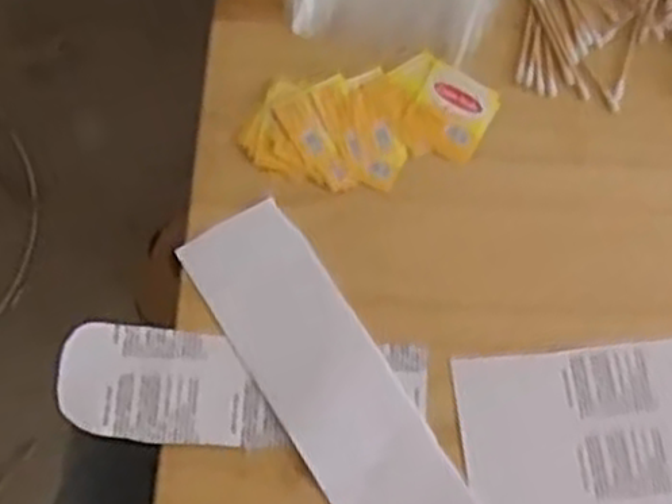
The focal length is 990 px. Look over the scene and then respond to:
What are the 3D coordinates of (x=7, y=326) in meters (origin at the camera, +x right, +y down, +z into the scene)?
(-0.319, 0.072, 0.977)

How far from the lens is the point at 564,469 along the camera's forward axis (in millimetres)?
470

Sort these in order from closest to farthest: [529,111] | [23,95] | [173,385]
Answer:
[173,385], [529,111], [23,95]

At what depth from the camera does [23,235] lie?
3.263 ft

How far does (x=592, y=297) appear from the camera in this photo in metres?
0.51

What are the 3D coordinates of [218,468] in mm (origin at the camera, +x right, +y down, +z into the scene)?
(-54, 100, 461)

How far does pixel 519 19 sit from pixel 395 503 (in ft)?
0.88

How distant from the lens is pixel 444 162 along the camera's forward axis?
519 millimetres

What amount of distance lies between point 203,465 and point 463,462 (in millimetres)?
122

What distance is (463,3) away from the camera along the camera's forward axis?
53.7cm

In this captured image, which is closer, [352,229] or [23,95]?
[352,229]

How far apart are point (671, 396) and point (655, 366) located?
16 millimetres

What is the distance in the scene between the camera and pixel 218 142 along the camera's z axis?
1.695 feet

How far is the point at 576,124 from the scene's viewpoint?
526 mm

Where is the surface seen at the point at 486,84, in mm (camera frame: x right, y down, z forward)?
(81, -91, 533)

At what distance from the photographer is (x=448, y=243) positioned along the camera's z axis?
51.7cm

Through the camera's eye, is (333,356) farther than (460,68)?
No

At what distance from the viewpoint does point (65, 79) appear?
1100 mm

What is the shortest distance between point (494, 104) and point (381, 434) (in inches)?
7.31

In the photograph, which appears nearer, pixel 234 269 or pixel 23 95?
pixel 234 269

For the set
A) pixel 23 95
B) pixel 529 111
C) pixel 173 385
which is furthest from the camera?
pixel 23 95

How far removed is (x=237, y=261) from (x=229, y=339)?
0.131 ft

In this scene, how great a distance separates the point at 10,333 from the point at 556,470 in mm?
659
